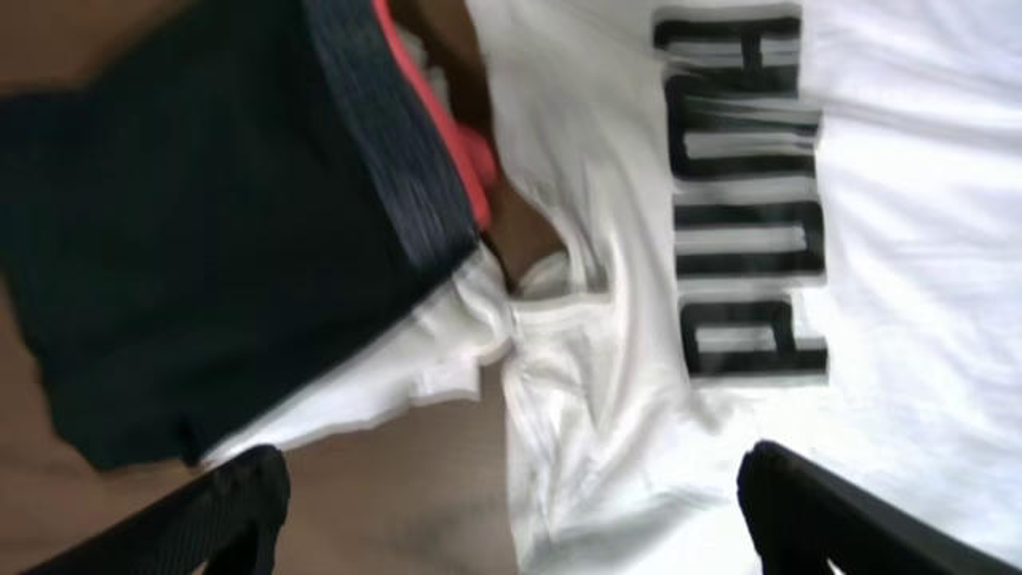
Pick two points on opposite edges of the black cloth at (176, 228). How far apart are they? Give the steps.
Actual size ≈ 17.3 cm
Endpoints: (23, 331), (341, 118)
Apparent size = √((341 − 23)² + (331 − 118)²) = 383 px
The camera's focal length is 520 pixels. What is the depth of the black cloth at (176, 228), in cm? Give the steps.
Depth = focal length × actual size ÷ apparent size = 520 × 17.3 ÷ 383 = 23.5 cm
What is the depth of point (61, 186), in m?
0.233
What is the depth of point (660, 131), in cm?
31.0
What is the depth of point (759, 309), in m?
0.301
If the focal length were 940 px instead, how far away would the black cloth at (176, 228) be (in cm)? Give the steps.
Depth = focal length × actual size ÷ apparent size = 940 × 17.3 ÷ 383 = 42.5 cm
